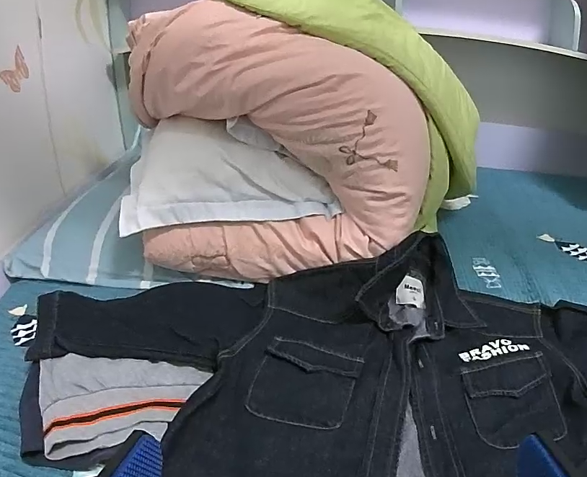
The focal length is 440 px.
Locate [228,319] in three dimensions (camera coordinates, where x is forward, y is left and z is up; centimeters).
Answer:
(58.6, 8.8, -10.6)

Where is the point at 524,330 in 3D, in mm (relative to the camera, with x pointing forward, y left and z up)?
(566, -330, -124)

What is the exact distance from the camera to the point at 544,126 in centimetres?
107.2

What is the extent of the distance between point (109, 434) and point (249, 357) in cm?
19.5

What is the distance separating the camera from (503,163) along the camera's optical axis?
1.143 metres

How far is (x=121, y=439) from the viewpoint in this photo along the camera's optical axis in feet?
1.333

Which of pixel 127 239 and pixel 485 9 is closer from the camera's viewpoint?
pixel 127 239

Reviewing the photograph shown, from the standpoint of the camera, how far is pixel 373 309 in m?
0.588

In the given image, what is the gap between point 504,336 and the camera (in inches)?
21.98

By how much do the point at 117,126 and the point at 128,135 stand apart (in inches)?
2.42

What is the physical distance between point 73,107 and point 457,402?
97.4 cm

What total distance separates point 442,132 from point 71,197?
2.572ft

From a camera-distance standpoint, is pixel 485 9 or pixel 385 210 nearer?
pixel 385 210

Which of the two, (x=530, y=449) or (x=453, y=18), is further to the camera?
(x=453, y=18)

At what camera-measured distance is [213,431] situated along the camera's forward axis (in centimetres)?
42.2

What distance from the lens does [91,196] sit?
0.831 m

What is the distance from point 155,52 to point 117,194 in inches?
12.23

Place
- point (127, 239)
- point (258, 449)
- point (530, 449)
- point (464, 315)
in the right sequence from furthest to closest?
point (127, 239)
point (464, 315)
point (258, 449)
point (530, 449)

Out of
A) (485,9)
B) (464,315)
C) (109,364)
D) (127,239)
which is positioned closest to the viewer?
(109,364)

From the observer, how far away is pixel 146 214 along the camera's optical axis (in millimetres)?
643

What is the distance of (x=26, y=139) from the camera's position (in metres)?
0.757

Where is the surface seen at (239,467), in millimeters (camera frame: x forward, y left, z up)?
(386, 56, -217)

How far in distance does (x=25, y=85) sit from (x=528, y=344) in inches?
38.84
